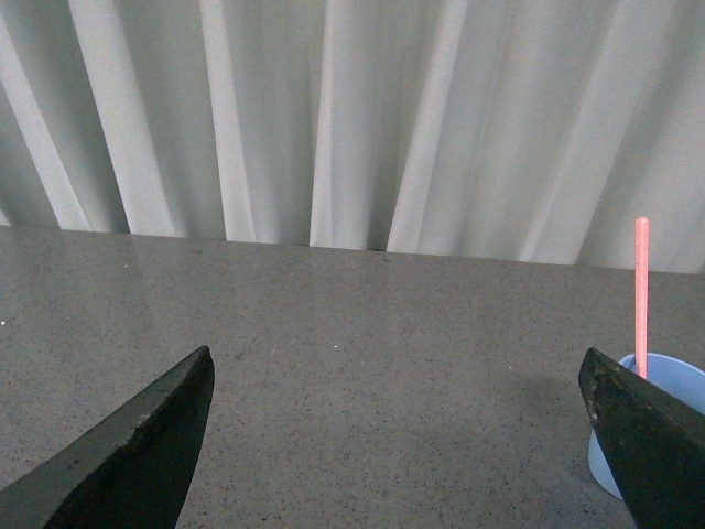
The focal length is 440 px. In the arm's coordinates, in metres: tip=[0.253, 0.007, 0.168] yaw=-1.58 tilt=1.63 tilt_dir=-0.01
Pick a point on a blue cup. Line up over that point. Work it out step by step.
Blue cup: pixel (676, 377)
Where the gripper would land: below the picture
Error right in the picture: about 0.249 m
Error up in the picture: about 0.184 m
Picture right, in the arm's axes = (cos(yaw), sin(yaw)) = (cos(-1.58), sin(-1.58)) = (-0.009, -1.000)
Picture up, in the arm's axes = (-sin(yaw), cos(yaw)) = (1.000, -0.009)
Move = error right * picture right + error up * picture up = 0.249 * (-0.009, -1.000) + 0.184 * (1.000, -0.009) = (0.182, -0.251) m
New position = tip + move = (0.253, 0.007) + (0.182, -0.251) = (0.435, -0.244) m
Length of the move = sqrt(0.182^2 + (-0.251)^2) = 0.310 m
Lined up before the move (within 0.02 m)? 0.310 >= 0.02, so no
